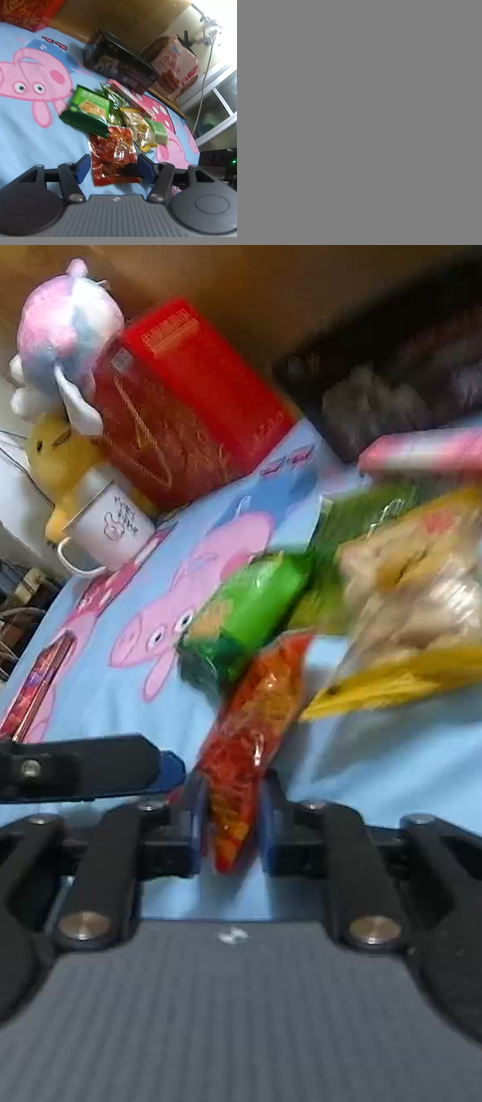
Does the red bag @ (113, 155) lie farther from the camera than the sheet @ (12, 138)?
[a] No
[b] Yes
[b] Yes
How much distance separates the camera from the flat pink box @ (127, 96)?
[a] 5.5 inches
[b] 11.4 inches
[b] 11.4 inches
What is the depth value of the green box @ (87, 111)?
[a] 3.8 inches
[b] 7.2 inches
[b] 7.2 inches
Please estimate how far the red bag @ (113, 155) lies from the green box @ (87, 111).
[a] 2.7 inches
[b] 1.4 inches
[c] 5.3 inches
[a] 2.7 inches
